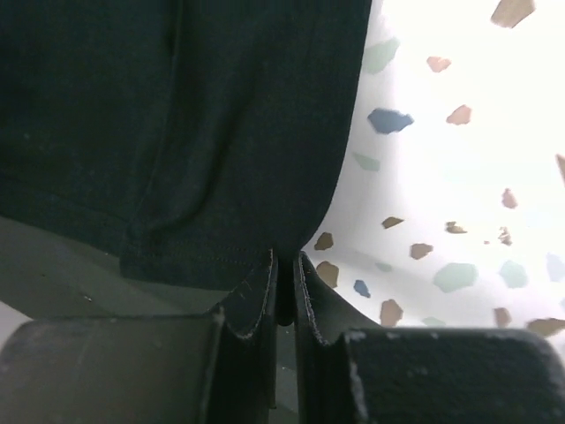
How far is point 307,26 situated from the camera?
15.1 cm

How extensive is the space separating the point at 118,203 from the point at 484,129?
0.20m

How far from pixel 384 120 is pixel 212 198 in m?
0.09

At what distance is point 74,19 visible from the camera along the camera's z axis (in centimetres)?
17.9

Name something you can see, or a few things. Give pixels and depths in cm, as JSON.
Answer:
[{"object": "hem", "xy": [194, 271], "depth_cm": 19.3}]

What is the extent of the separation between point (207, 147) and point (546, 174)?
0.507 feet

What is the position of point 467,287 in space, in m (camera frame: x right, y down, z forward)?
(0.090, 0.035, 0.175)

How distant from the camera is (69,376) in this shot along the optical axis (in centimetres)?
3.1

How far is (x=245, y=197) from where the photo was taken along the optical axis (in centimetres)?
17.5

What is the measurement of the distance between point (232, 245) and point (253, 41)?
98 millimetres

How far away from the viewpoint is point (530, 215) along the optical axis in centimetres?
15.6

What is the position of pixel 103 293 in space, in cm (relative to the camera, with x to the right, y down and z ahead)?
(-12.9, 5.3, 23.9)

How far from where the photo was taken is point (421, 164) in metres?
0.16

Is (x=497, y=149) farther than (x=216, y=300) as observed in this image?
Yes

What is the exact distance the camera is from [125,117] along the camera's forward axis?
189 mm

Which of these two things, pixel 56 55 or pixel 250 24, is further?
pixel 56 55

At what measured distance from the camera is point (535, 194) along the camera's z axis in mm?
153

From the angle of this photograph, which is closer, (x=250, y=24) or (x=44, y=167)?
(x=250, y=24)
